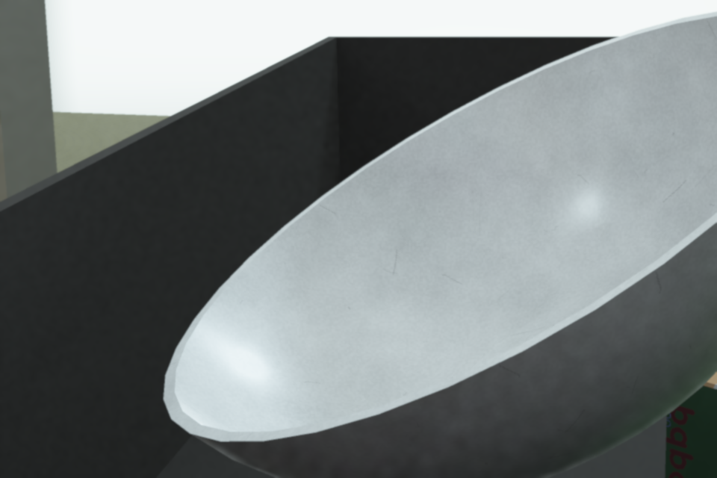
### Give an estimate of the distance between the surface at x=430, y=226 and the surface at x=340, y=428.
147 millimeters

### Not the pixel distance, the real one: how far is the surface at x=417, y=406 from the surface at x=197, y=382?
101 millimeters

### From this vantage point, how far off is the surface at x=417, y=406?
278 millimeters

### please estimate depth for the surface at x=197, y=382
366 millimeters

